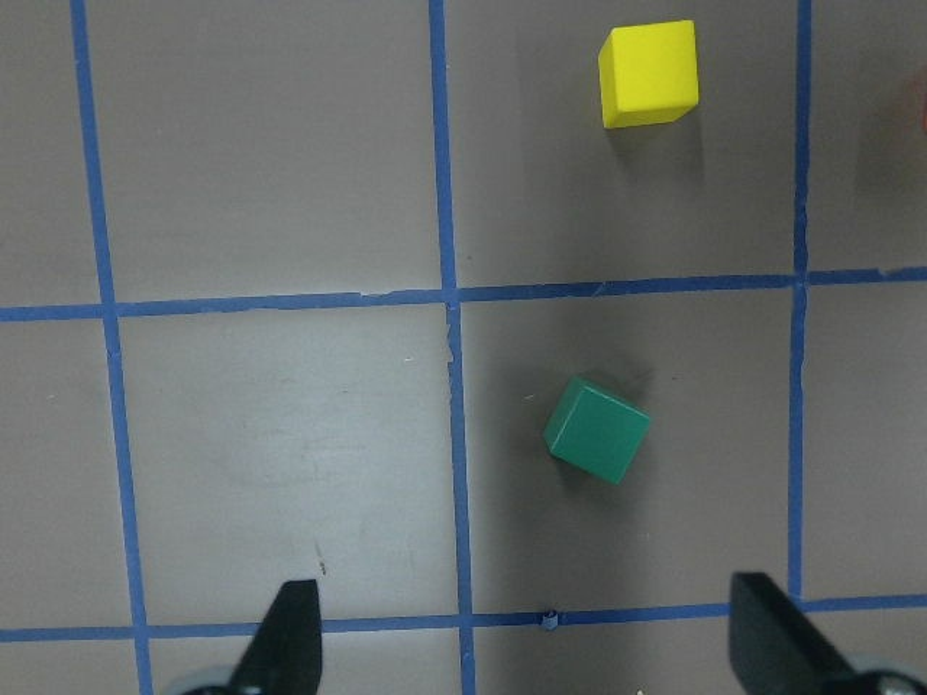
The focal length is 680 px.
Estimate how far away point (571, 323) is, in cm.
47.8
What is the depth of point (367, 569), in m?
0.512
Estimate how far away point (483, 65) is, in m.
0.452
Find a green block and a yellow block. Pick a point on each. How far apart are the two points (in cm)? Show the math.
Green block: pixel (597, 430), depth ≈ 44.1 cm
Yellow block: pixel (648, 71), depth ≈ 41.5 cm
Offset in the image plane ≈ 22.5 cm
Depth offset = 44.1 - 41.5 = 2.6 cm
Straight-line distance = sqrt(offset in the image plane^2 + depth offset^2) = sqrt(22.5^2 + 2.6^2) = 22.6 cm
